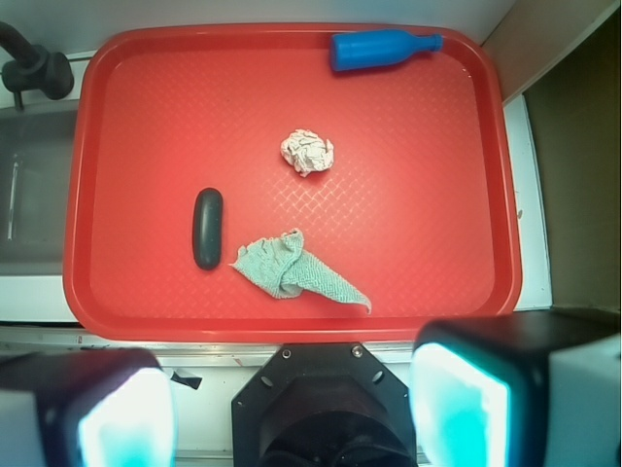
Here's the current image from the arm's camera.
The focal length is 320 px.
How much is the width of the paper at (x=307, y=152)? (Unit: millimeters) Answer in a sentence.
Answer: The physical width of the paper at (x=307, y=152) comes out to 47 mm.
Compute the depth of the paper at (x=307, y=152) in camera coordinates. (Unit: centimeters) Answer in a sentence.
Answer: Looking through the camera, the paper at (x=307, y=152) is about 28.6 cm away.
